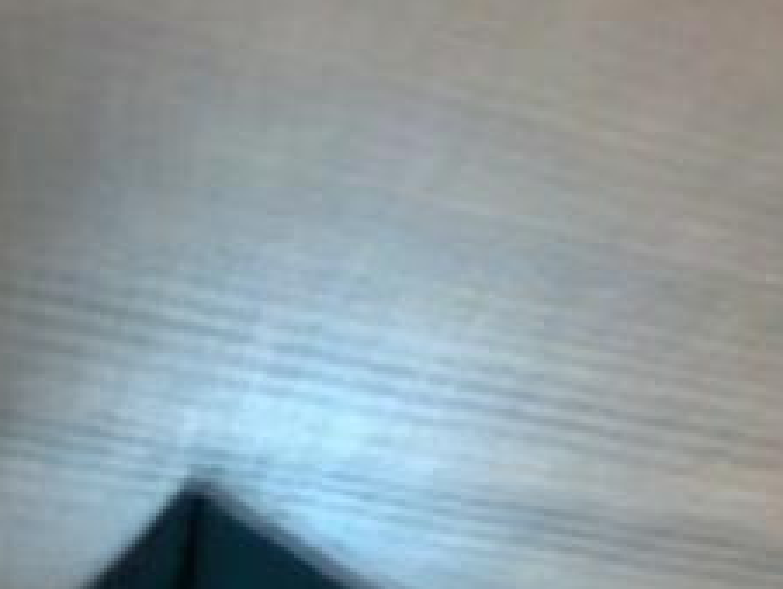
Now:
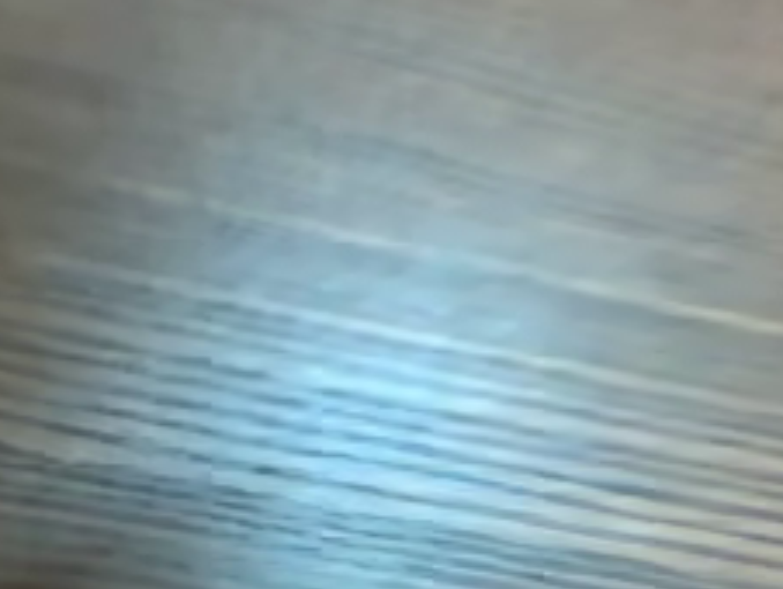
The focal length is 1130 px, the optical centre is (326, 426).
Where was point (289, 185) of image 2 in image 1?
[382, 152]
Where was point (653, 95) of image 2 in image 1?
[721, 69]
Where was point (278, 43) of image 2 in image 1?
[368, 12]
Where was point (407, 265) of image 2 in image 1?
[498, 232]
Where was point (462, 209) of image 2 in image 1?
[548, 177]
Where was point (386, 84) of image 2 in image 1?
[471, 55]
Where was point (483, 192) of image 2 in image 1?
[567, 161]
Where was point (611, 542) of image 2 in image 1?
[703, 507]
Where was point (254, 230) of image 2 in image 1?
[350, 196]
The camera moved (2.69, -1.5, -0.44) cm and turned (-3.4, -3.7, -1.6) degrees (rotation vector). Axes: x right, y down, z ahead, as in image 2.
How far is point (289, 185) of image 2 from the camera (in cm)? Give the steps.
Match in image 1: (382, 152)
Lens distortion: small
With the camera's turn undone = (382, 152) rotated by (3.4, 3.7, 1.6) degrees = (466, 81)
Shift in x = 466 - 289 = 177 px
Pixels from centre = 466 - 326 = 140 px
Depth = (focal length · move right - pixels from centre · move ahead) / shift = (1130 · 2.69 - 140 · (-0.44)) / 177 = (3039.7 - (-61.6)) / 177 = 3101.3 / 177 = 17.5 cm
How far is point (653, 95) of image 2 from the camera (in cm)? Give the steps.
Match in image 1: (721, 69)
Lens distortion: small
With the camera's turn undone = (721, 69) rotated by (3.4, 3.7, 1.6) degrees = (826, -4)
Shift in x = 826 - 653 = 173 px
Pixels from centre = 826 - 326 = 500 px
Depth = (focal length · move right - pixels from centre · move ahead) / shift = (1130 · 2.69 - 500 · (-0.44)) / 173 = (3039.7 - (-220)) / 173 = 3259.7 / 173 = 18.8 cm
